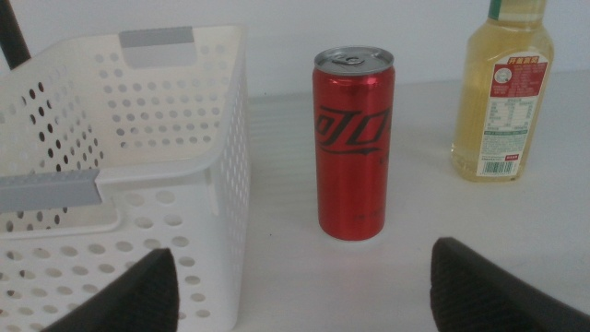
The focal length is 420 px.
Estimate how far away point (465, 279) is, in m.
0.097
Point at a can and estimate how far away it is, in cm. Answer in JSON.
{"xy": [353, 72], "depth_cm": 25.7}
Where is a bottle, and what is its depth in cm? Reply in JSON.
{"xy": [509, 60], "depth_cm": 32.9}
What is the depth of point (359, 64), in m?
0.271
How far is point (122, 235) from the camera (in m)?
0.207
